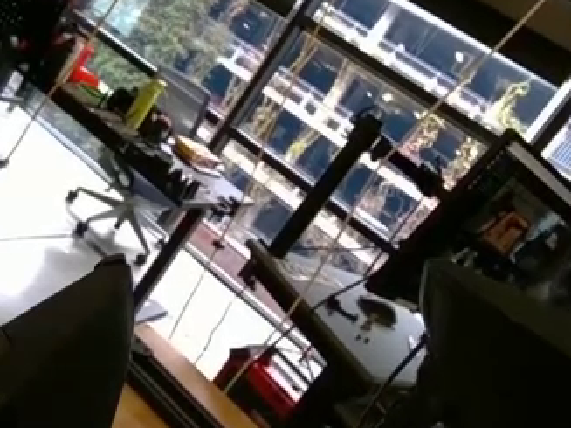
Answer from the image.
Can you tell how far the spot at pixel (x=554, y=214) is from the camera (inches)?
Roughly 44.9 inches
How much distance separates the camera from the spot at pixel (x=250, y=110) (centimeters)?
Roughly 365.6 centimeters
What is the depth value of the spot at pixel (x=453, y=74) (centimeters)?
Roughly 338.6 centimeters
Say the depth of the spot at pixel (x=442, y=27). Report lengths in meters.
Roughly 3.365 meters
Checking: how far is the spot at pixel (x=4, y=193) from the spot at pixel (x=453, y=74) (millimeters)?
Roughly 2661 millimeters
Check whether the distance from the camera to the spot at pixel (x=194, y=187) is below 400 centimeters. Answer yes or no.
Yes
